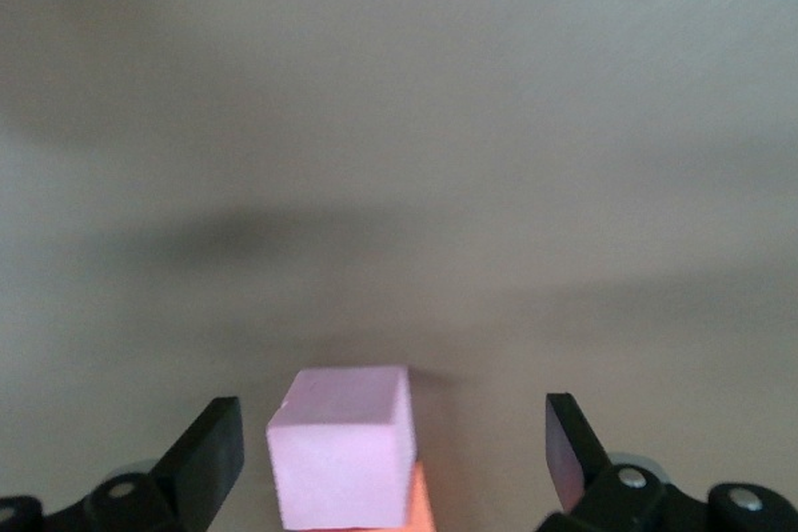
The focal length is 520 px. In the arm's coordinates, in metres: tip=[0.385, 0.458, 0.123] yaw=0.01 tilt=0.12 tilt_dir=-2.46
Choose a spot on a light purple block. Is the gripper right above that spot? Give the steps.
Light purple block: pixel (339, 432)
Spot straight below the gripper: (430, 277)
Error right in the picture ≈ -0.037 m
Error up in the picture ≈ -0.054 m
Picture right, in the arm's axes = (cos(yaw), sin(yaw)) = (cos(0.01), sin(0.01)) = (1.000, 0.010)
Picture up, in the arm's axes = (-sin(yaw), cos(yaw)) = (-0.010, 1.000)
Move = error right · picture right + error up · picture up = -0.037 · (1.000, 0.010) + (-0.054) · (-0.010, 1.000) = (-0.036, -0.054) m
New position = tip + move = (0.385, 0.458) + (-0.036, -0.054) = (0.349, 0.404) m
Length of the move = √((-0.036)² + (-0.054)²) = 0.065 m
Lined up (within 0.02 m)? 0.065 ≥ 0.02, so no
